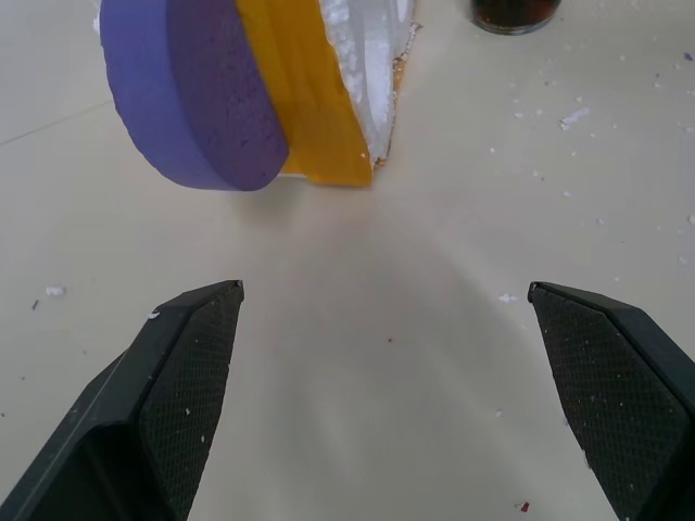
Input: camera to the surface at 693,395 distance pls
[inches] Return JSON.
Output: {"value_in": 2.3}
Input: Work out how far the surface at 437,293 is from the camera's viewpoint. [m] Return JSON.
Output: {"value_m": 0.188}
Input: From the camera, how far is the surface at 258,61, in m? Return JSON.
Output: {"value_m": 0.163}
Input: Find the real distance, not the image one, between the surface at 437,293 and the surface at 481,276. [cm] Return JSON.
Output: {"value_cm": 2.1}
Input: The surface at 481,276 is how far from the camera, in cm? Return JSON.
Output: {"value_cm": 18.8}
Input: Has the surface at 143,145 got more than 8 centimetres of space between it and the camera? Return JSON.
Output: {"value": true}
